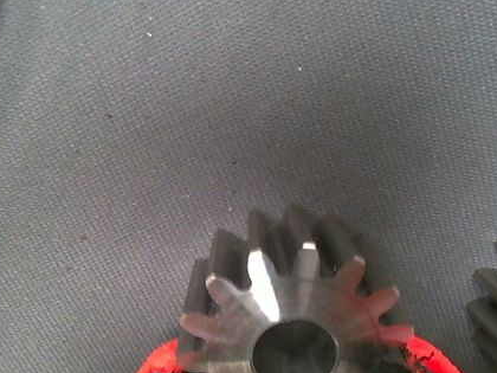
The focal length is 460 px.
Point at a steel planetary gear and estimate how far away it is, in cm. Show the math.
Position in the image: (291, 372)
Edge pixels: (189, 293), (382, 364)
Apparent size = sqrt((382 - 189)^2 + (364 - 293)^2) = 206 px
True size: about 3.7 cm
Distance = focal length * true size / apparent size = 460 * 3.7 / 206 = 8.3 cm
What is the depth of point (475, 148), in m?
0.093
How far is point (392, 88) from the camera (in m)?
0.089
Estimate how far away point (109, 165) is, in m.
0.093
